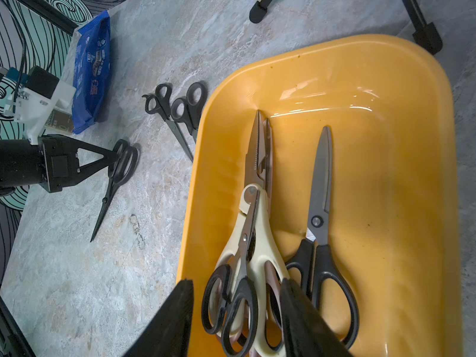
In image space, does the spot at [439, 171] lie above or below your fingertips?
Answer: The spot at [439, 171] appears above the fingertips in the picture.
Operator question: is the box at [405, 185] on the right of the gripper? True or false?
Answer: true
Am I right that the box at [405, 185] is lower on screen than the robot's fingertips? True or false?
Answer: False.
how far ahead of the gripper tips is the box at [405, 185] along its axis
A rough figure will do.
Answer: About 6cm, forward only.
